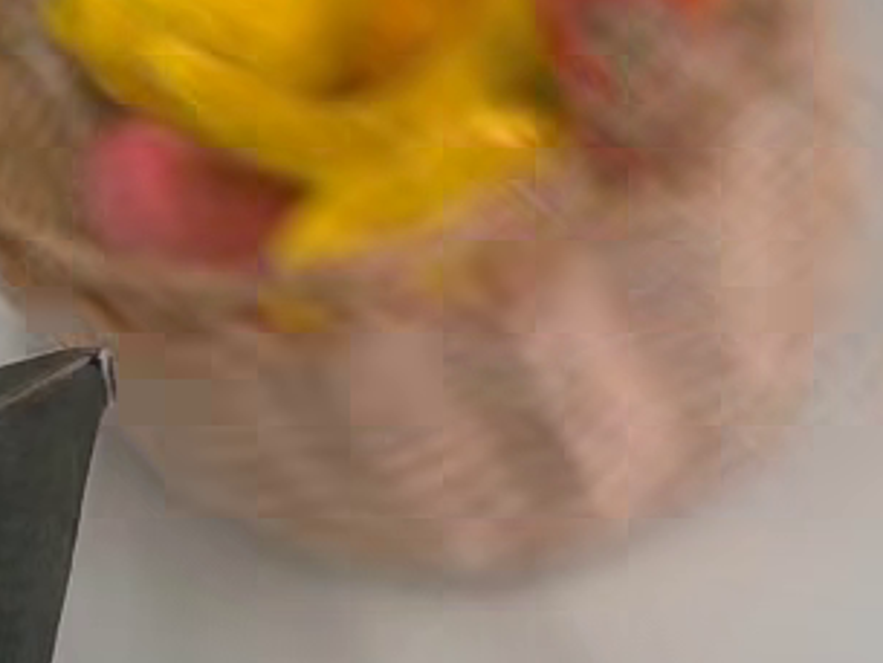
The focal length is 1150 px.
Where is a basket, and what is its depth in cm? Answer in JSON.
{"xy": [510, 418], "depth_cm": 20.6}
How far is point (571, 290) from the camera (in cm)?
18.2
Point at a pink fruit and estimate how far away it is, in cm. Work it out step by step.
Position in the image: (175, 198)
Edges: (86, 162), (261, 245)
Size in pixels = √((261 − 86)² + (245 − 162)²) = 194 px
Physical size ≈ 4.4 cm
Depth = focal length × physical size ÷ size in pixels = 1150 × 4.4 ÷ 194 = 26.1 cm
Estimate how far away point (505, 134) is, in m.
0.263
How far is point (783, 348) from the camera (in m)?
0.231
